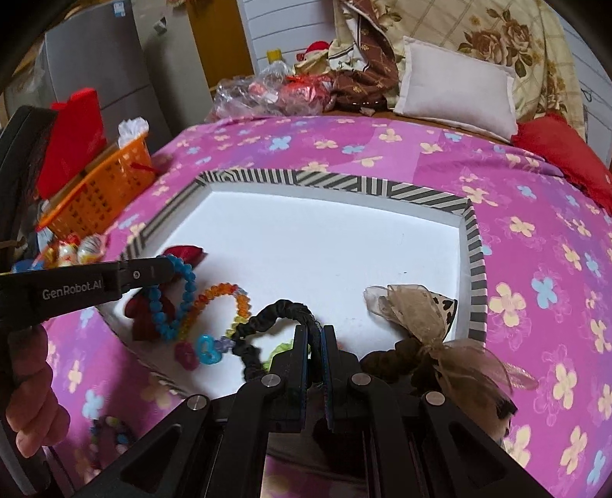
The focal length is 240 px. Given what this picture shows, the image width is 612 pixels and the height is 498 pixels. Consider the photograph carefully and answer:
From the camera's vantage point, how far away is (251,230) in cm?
24.5

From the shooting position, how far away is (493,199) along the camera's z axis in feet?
0.767

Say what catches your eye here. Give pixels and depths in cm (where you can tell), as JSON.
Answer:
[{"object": "brown organza bow scrunchie", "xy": [418, 318], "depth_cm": 11.4}, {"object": "bead bracelet", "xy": [109, 435]}, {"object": "black scrunchie", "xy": [264, 327], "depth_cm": 14.8}]

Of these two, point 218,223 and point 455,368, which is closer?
point 455,368

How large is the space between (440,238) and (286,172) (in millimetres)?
171

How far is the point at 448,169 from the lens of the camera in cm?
27.8

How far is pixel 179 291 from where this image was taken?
203 millimetres

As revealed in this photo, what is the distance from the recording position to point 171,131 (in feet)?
4.528

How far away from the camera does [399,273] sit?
0.587 feet

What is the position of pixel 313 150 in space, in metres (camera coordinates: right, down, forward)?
(0.012, -0.166, 0.379)

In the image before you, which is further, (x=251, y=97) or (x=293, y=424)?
(x=251, y=97)

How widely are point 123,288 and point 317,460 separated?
146mm

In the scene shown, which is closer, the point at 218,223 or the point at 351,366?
the point at 351,366

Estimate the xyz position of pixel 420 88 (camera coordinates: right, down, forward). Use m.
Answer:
(0.348, -0.511, 0.558)

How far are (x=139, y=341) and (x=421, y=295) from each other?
0.235 meters

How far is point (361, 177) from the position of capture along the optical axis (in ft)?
0.716

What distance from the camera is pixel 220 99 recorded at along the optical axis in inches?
25.12

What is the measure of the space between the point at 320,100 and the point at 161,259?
28.34 inches
